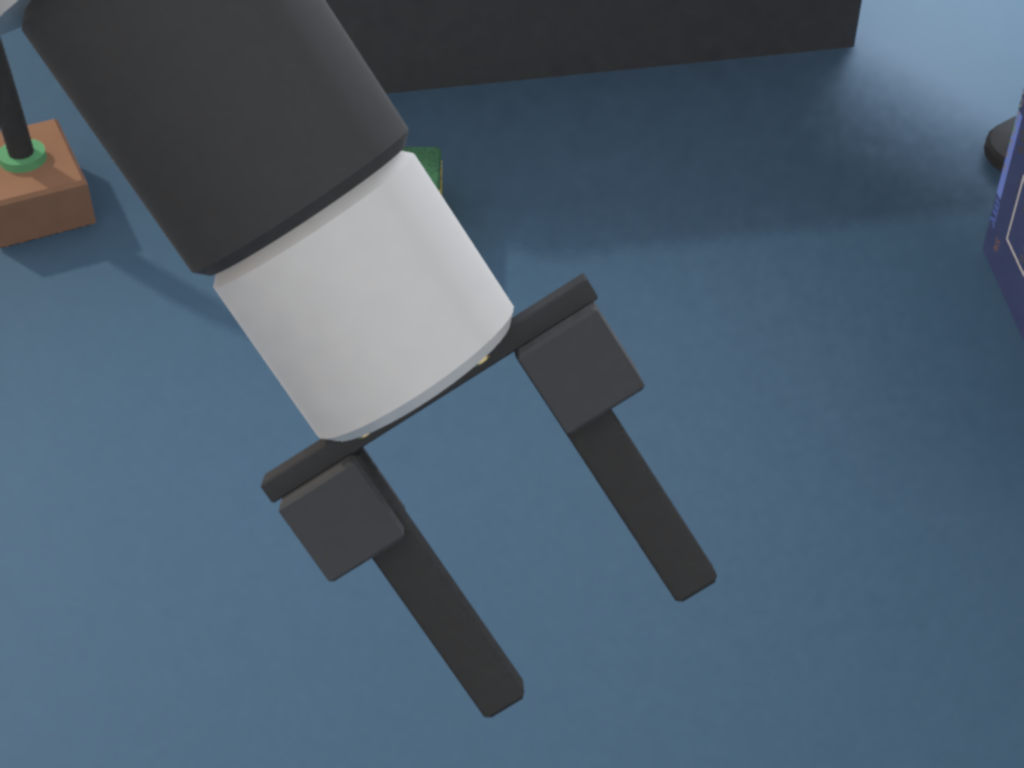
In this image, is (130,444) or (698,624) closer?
(698,624)

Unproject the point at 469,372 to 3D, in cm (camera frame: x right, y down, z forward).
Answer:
(-1.1, -0.3, 40.5)

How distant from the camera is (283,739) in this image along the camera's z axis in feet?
2.009

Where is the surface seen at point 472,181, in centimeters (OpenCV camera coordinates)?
(-2.2, -11.1, 87.7)

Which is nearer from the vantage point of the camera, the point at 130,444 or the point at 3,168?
the point at 130,444

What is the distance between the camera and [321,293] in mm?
373

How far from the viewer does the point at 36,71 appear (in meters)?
0.957

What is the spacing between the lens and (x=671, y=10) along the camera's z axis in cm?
93.8

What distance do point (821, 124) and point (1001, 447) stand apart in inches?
10.40

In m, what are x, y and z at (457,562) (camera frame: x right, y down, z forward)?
(-0.023, 0.076, 0.677)

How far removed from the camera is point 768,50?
0.970 meters

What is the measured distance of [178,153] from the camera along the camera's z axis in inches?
14.33

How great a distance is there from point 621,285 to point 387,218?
445 millimetres

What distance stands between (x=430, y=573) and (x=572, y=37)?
58.2 centimetres

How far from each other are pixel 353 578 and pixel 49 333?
223 millimetres

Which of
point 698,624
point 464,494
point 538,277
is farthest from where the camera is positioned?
point 538,277

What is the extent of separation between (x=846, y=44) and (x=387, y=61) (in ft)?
0.925

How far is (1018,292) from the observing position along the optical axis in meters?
0.784

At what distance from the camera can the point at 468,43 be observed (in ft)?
3.045

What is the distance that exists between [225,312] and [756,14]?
1.231ft

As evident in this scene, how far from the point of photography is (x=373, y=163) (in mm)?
374

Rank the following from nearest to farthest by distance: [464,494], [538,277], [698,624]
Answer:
[698,624]
[464,494]
[538,277]
